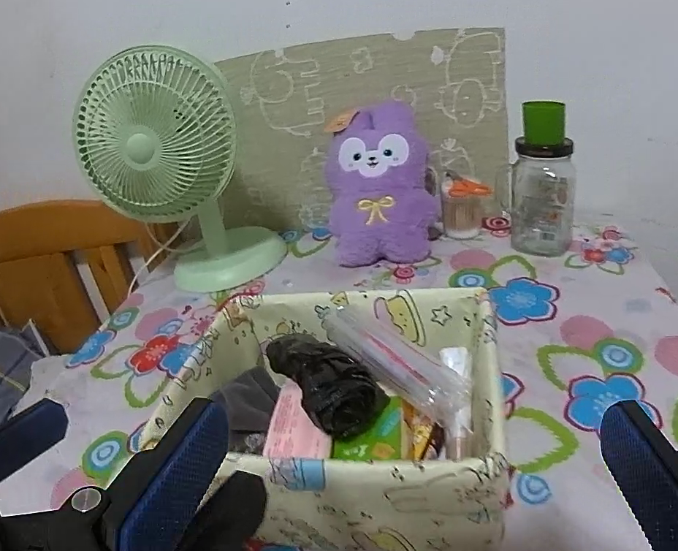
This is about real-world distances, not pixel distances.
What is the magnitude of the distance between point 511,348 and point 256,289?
323mm

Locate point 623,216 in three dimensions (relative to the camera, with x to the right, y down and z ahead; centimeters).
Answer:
(44.4, -9.5, 60.3)

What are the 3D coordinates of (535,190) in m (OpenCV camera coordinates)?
(0.228, -0.101, 0.487)

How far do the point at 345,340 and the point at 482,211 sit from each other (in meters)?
0.381

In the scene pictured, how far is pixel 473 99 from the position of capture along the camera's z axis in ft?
1.893

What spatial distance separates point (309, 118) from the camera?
63.8cm

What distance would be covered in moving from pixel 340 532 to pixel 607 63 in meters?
0.647

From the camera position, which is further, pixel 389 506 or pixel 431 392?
pixel 431 392

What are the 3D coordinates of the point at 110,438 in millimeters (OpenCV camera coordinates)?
(-220, 149, 365)

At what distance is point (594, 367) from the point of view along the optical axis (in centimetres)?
33.4

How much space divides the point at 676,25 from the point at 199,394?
742 mm

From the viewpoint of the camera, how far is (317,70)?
60.1 centimetres

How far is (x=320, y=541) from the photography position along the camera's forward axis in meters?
0.232

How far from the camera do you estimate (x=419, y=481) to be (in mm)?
182

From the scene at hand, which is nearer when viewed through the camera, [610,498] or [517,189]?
[610,498]

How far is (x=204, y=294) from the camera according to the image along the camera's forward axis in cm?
58.0

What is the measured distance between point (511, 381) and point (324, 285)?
26.9 centimetres

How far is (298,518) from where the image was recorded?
21.9 centimetres

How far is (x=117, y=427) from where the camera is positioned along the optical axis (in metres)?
0.378

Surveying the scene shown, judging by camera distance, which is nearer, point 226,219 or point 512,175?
point 512,175

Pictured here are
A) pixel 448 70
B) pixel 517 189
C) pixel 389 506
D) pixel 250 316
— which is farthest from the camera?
pixel 448 70

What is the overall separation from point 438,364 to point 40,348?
1035 millimetres

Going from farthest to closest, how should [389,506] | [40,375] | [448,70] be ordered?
[40,375]
[448,70]
[389,506]
